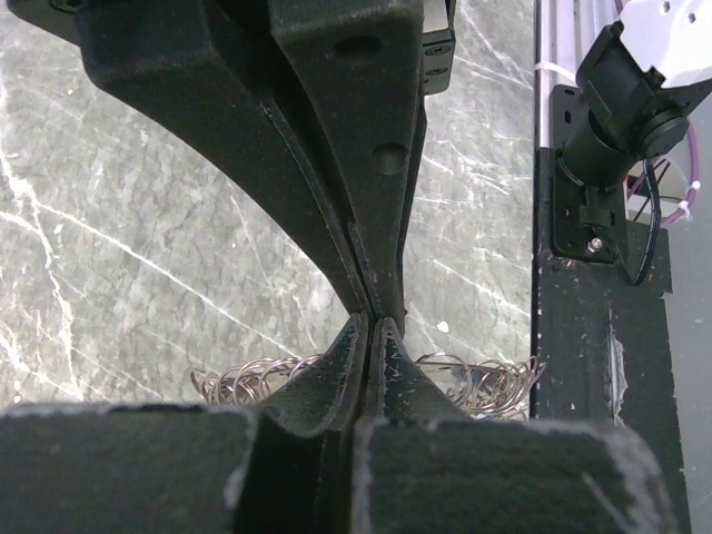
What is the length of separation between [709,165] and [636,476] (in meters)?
0.567

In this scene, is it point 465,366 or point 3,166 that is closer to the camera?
point 465,366

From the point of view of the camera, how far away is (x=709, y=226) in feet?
1.418

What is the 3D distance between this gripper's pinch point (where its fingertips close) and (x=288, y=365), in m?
0.227

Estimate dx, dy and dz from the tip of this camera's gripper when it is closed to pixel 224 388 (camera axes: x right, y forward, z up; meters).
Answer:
(-0.101, 0.206, -0.070)

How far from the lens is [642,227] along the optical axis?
1.393 ft

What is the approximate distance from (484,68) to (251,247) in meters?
0.313

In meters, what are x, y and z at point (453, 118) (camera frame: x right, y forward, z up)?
(0.097, 0.471, 0.147)

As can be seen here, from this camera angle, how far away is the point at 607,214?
413mm

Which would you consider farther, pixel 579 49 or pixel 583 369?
pixel 579 49

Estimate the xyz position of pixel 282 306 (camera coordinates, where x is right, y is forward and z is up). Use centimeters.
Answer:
(-5.7, 38.1, -3.1)

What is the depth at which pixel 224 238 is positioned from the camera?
40.3 centimetres

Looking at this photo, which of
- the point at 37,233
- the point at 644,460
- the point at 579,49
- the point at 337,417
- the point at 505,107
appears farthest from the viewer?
the point at 579,49

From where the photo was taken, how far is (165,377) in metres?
0.355

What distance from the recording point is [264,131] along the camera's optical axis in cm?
9.1

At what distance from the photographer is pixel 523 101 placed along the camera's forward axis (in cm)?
48.6

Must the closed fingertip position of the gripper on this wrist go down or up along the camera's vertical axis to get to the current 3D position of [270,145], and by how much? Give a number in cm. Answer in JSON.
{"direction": "up", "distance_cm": 4.2}

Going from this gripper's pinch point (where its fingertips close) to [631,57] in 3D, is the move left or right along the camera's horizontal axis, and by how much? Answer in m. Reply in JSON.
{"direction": "right", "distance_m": 0.182}

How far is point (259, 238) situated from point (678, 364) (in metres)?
0.361

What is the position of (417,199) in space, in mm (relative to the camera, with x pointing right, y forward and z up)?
(56, 428, 60)

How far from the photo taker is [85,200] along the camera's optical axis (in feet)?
1.344

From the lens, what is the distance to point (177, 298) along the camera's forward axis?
0.380 meters

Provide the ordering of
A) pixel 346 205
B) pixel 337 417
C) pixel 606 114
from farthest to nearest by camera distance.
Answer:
1. pixel 606 114
2. pixel 346 205
3. pixel 337 417

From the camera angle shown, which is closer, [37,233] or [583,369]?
[583,369]

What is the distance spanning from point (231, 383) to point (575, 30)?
530mm

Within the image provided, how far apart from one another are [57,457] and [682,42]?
363mm
